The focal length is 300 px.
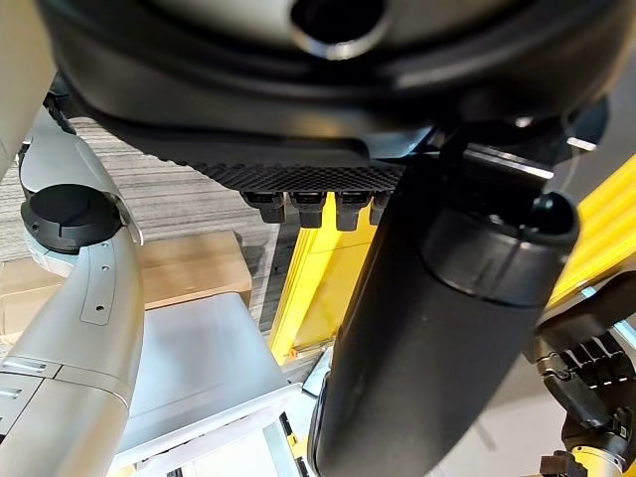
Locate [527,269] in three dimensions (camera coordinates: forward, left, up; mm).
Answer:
(56, -37, -4)

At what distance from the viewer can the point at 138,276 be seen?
1.034 ft

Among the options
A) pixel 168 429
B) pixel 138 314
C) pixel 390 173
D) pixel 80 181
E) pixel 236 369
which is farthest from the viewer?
pixel 236 369

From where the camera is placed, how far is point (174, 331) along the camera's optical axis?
0.69 m

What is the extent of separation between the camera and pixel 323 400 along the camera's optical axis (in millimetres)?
98

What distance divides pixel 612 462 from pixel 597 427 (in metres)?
0.04

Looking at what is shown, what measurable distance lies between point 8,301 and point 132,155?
426 mm

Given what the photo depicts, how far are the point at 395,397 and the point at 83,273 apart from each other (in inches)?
12.95

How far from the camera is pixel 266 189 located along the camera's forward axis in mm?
93

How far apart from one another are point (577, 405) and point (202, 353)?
67.0 cm

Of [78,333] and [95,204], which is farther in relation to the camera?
[95,204]

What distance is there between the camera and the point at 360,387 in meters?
0.08

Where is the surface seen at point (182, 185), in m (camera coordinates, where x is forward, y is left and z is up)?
(0.719, 0.356, 0.154)

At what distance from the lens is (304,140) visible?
5.9 centimetres

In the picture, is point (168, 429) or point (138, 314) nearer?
point (138, 314)

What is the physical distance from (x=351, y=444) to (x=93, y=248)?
339 millimetres

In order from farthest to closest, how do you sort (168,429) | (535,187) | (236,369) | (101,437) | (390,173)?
(236,369)
(168,429)
(101,437)
(390,173)
(535,187)

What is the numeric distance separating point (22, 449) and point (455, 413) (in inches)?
10.70

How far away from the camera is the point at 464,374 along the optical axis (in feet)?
0.23

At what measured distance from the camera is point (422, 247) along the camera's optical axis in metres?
0.06

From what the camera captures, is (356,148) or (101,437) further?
(101,437)

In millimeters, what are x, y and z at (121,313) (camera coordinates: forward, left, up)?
(277, 193, -60)

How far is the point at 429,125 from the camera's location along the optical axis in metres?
0.06
